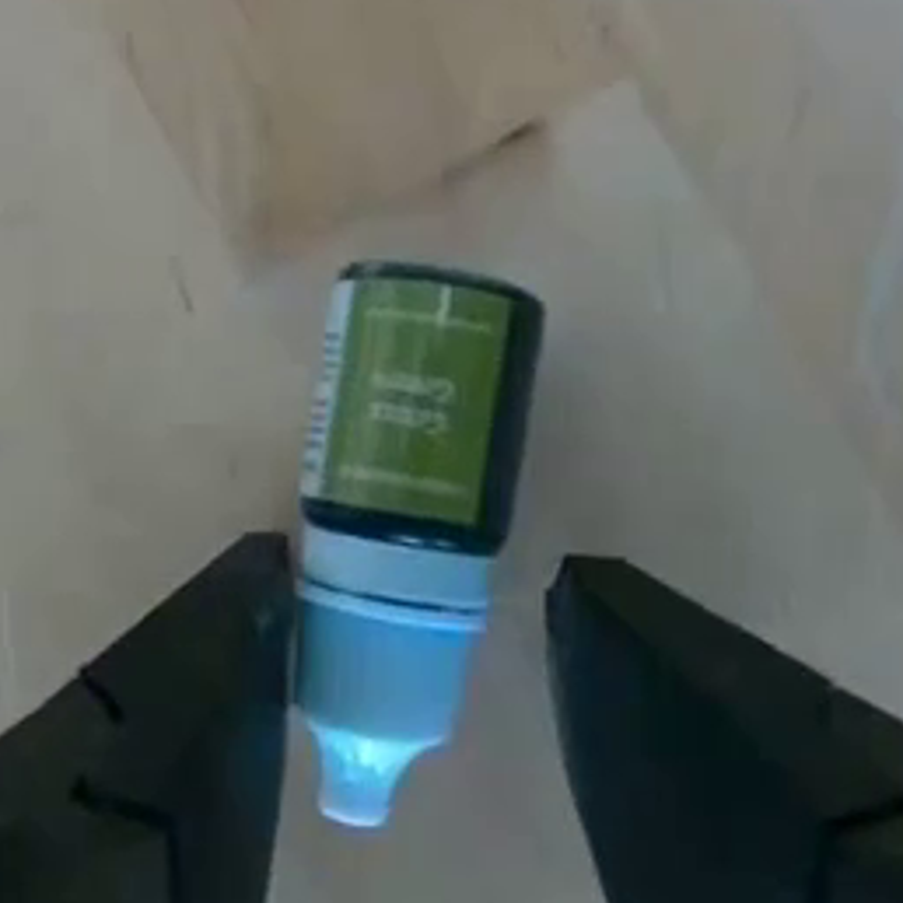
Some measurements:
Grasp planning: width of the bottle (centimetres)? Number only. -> 1.7
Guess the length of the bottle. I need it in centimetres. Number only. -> 5.1
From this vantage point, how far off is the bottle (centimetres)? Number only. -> 9.8
